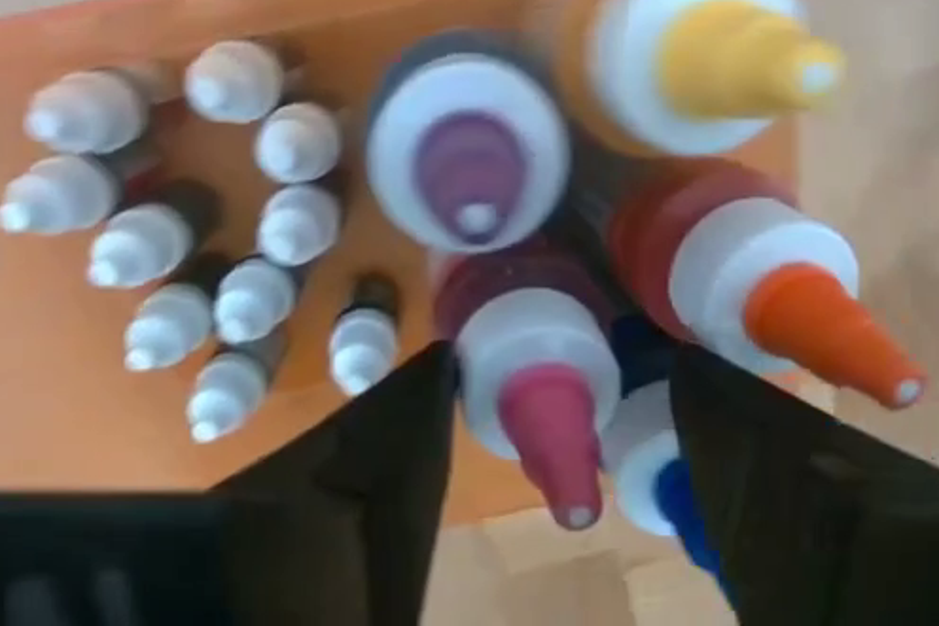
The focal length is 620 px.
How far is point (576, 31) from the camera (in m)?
0.10
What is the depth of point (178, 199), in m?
0.16
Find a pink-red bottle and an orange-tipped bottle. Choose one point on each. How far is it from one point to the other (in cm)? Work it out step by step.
Pink-red bottle: at (521, 307), depth ≈ 10.3 cm
Orange-tipped bottle: at (807, 324), depth ≈ 8.6 cm
Difference in the image plane ≈ 4.0 cm
Depth difference = 10.3 − 8.6 = 1.7 cm
Distance = √(difference in the image plane² + depth difference²) = √(4.0² + 1.7²) = 4.3 cm
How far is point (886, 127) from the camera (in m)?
0.19
